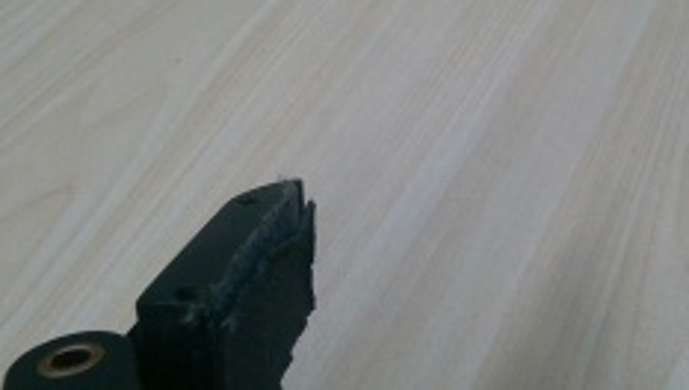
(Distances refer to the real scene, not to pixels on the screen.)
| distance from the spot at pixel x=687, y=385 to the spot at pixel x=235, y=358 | 0.118 m |
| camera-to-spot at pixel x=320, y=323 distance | 0.168 m |
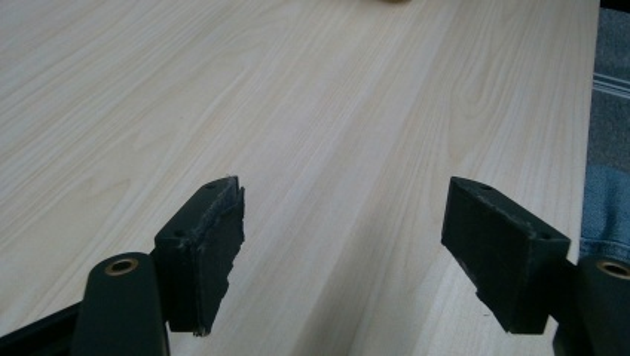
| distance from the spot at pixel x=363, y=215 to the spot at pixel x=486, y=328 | 0.076 m |
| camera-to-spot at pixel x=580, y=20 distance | 0.260 m |
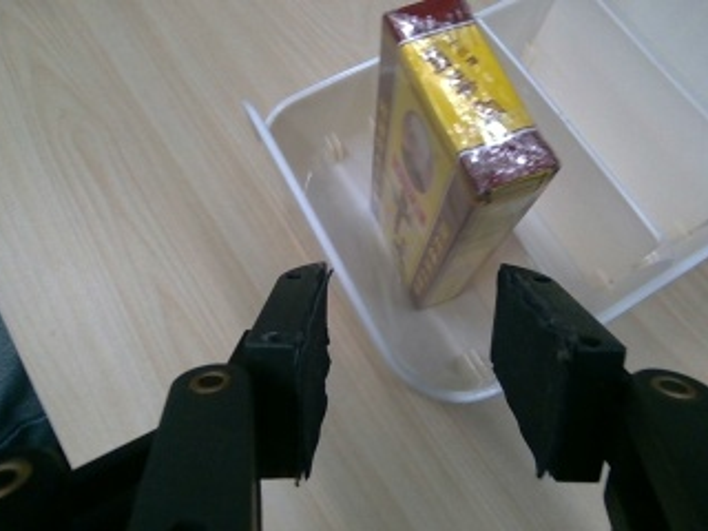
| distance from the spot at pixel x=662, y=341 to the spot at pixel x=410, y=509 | 0.141 m |
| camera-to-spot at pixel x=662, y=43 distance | 0.258 m |
